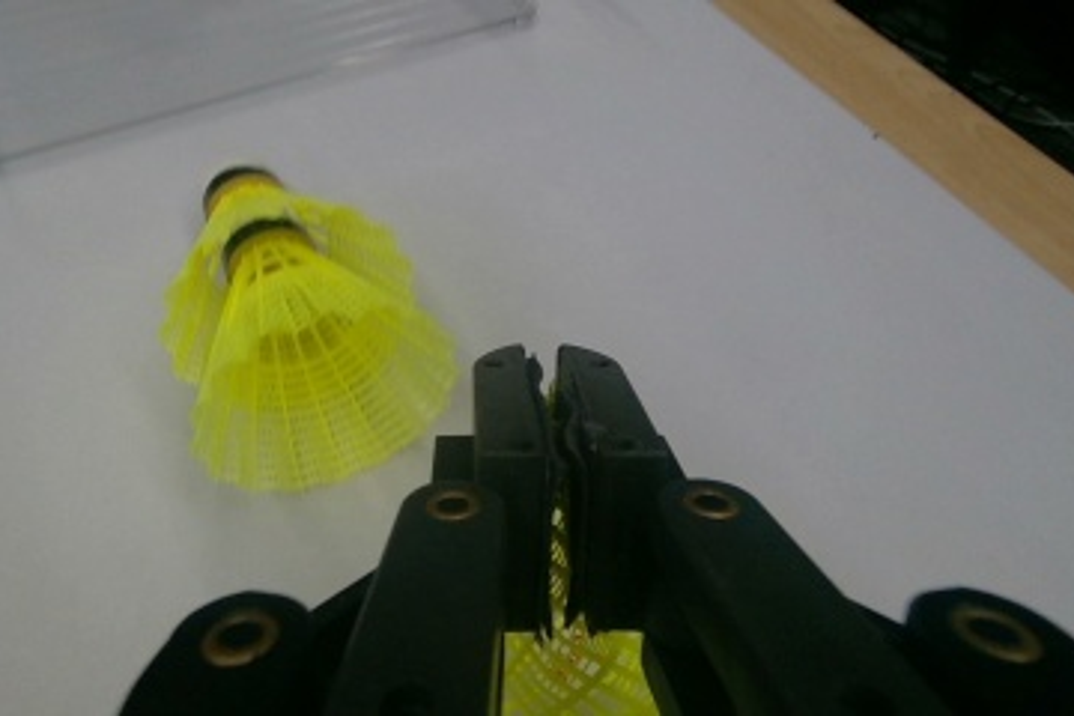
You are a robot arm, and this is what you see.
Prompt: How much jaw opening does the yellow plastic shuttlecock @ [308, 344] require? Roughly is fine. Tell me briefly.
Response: I'd put it at 7 cm.

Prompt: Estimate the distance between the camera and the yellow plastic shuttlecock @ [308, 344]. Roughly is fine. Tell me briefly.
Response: Close to 19 cm.

